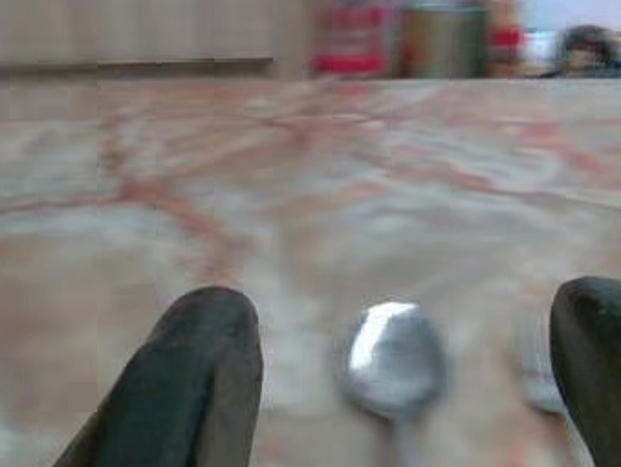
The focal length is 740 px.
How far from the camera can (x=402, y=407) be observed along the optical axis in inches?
10.24

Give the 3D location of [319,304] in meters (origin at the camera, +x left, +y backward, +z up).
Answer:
(-0.004, -0.343, -0.033)

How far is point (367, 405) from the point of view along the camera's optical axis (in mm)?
263

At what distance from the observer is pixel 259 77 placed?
904 mm

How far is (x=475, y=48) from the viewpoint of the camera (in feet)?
3.528

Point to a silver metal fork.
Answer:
[579, 449]

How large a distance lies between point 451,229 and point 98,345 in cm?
20.2

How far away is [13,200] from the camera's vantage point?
1.597 feet

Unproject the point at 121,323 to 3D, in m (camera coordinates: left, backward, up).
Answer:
(0.086, -0.337, -0.041)

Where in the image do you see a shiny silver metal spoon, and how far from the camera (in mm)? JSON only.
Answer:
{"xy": [391, 378], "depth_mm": 269}

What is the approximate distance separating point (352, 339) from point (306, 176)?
22.8 centimetres

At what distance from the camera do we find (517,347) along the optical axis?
30.3 cm

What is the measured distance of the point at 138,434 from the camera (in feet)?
0.215

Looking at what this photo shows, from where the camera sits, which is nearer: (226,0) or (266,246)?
(266,246)

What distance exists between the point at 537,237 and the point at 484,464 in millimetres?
187

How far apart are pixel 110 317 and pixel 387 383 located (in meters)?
0.142

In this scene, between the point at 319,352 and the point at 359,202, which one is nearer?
the point at 319,352

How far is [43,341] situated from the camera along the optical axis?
1.072 ft

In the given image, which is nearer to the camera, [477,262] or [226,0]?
[477,262]
